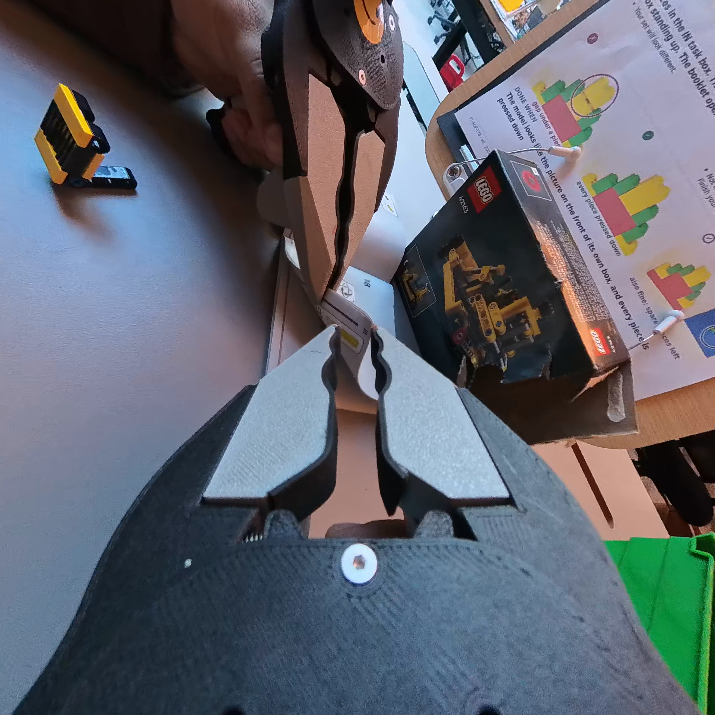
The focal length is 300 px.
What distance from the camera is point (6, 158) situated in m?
0.14

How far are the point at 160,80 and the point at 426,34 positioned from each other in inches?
182.68

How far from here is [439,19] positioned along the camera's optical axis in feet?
11.73

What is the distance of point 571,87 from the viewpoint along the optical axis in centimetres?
23.6

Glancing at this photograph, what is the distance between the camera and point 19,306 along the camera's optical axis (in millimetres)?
126

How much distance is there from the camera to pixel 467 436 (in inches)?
3.09

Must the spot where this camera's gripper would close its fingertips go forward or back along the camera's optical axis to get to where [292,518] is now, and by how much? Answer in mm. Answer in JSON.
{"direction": "back", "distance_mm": 94}

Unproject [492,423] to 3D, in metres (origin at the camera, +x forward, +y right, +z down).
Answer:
(0.082, 0.037, 0.018)

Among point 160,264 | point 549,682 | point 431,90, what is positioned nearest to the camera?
point 549,682

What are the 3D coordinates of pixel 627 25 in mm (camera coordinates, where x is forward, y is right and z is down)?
(220, 199, -244)

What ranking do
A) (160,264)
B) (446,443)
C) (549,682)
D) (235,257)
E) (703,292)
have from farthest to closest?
(703,292) > (235,257) > (160,264) > (446,443) > (549,682)

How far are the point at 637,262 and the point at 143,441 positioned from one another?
1.117 feet

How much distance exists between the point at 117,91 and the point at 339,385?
22.8 centimetres

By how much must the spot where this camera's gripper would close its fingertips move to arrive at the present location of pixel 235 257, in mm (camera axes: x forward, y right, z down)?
(40, -78, -50)

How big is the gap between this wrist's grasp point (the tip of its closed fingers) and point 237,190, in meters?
0.14

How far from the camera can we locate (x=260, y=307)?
0.624 feet

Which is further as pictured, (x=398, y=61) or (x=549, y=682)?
(x=398, y=61)

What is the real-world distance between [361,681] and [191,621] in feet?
0.08

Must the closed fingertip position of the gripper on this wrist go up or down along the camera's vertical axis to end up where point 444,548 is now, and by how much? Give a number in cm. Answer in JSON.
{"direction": "down", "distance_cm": 4.7}

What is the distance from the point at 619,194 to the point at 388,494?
293mm

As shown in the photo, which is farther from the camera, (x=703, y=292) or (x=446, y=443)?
(x=703, y=292)

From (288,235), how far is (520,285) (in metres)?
0.16

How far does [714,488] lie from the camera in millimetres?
1692

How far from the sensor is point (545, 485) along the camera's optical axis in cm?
6.7

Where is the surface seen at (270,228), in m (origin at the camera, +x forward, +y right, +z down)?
(0.217, -0.063, -0.093)

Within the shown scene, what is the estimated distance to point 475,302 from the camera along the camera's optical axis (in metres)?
0.21

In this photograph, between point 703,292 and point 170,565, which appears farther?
point 703,292
